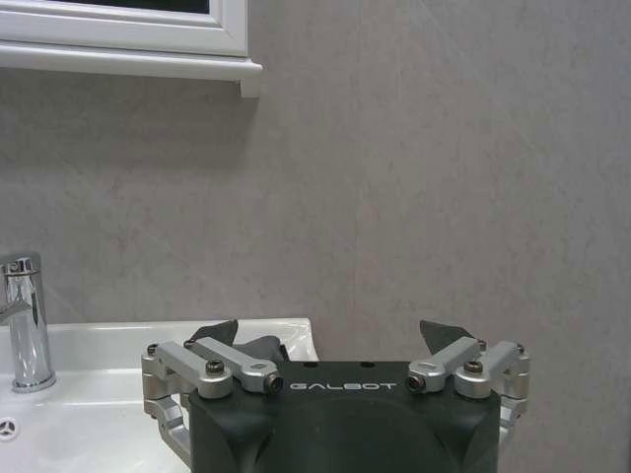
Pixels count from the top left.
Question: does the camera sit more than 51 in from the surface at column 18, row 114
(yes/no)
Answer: no

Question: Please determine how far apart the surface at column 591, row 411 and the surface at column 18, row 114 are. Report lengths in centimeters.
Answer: Estimated: 114.5 cm.

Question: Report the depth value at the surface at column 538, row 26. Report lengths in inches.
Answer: I'd say 25.9 in.

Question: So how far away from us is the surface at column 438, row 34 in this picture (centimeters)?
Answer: It's about 63.8 cm away.

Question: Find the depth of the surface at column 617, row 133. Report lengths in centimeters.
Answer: Depth: 70.0 cm.

